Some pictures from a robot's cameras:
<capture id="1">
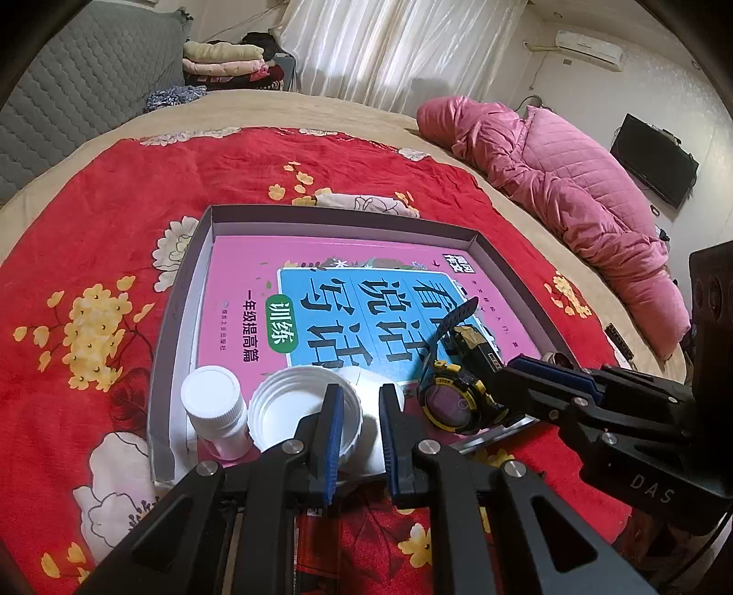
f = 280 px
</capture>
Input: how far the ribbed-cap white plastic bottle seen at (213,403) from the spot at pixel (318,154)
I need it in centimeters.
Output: about 43.1 centimeters
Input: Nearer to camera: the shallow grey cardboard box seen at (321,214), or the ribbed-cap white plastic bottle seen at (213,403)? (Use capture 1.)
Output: the ribbed-cap white plastic bottle
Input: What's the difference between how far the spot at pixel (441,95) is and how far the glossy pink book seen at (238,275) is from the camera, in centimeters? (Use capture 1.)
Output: about 188.8 centimeters
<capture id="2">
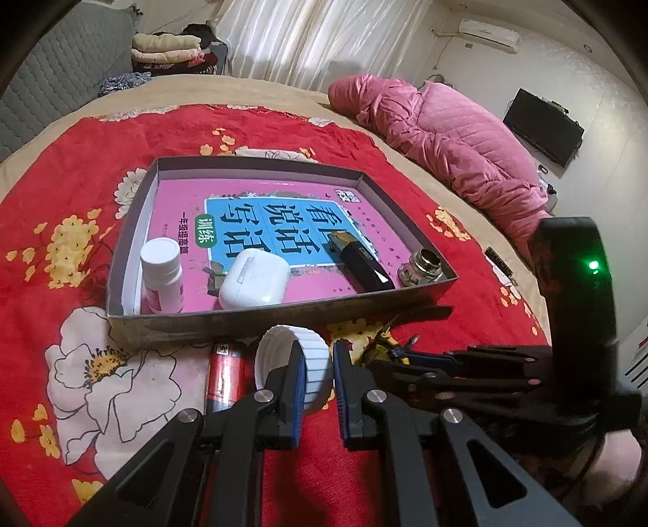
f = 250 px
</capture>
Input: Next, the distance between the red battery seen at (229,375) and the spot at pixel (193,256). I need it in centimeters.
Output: about 10.4 centimeters
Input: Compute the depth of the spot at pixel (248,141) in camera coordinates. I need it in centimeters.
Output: about 36.3 centimeters
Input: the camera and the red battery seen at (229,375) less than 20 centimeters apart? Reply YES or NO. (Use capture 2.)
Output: YES
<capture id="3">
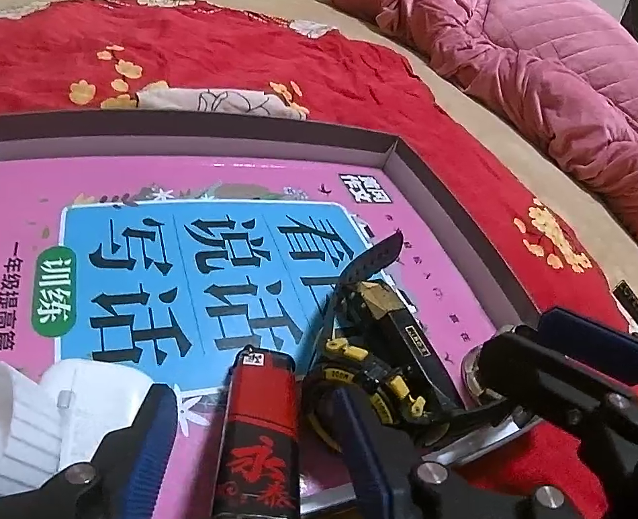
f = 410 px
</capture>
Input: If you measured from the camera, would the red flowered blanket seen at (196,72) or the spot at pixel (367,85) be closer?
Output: the red flowered blanket seen at (196,72)
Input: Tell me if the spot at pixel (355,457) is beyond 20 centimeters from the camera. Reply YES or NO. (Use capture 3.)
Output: NO
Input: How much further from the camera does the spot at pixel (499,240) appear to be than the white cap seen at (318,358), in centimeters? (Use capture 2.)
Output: about 44.2 centimeters
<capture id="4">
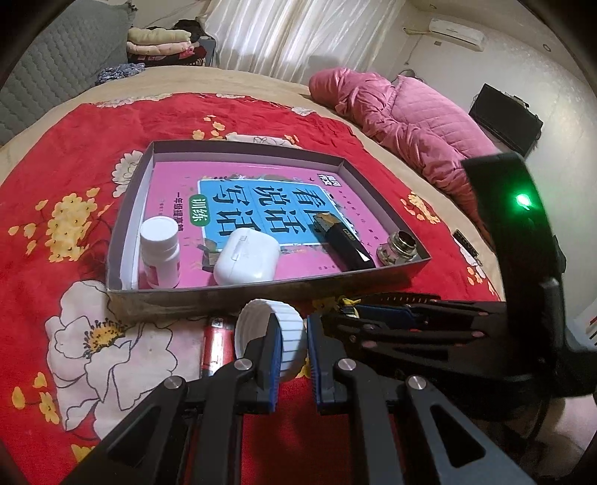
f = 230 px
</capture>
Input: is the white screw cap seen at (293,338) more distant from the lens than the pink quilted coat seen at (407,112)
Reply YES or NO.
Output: NO
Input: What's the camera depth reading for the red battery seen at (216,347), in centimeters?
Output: about 13.4 centimeters
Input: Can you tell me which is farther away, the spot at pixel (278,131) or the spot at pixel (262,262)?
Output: the spot at pixel (278,131)
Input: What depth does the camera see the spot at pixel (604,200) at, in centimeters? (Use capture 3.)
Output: about 62.9 centimeters
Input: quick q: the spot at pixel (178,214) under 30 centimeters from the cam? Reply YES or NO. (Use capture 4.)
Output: YES
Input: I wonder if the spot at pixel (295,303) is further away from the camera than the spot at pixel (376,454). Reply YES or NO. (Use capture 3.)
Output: YES
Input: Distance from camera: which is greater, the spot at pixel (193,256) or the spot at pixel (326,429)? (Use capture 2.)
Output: the spot at pixel (193,256)
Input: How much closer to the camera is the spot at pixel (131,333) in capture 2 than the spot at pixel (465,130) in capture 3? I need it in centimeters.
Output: 40.2 centimeters
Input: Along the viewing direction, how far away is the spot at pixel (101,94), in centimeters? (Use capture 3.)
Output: about 26.9 centimeters
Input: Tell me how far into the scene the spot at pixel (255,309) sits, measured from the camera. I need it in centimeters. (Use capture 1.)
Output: about 18.5 centimeters
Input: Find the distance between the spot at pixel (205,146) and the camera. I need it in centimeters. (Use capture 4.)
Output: about 25.9 centimeters
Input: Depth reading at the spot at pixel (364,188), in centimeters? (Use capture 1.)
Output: about 35.9 centimeters
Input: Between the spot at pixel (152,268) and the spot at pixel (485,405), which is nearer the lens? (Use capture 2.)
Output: the spot at pixel (485,405)
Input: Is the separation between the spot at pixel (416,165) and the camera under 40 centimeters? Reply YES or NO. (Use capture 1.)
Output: NO
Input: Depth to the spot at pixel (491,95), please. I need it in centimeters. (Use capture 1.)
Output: about 208.7 centimeters
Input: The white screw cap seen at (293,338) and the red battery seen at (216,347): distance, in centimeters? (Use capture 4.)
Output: about 5.8 centimeters
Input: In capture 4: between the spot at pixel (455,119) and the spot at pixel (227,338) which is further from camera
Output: the spot at pixel (455,119)
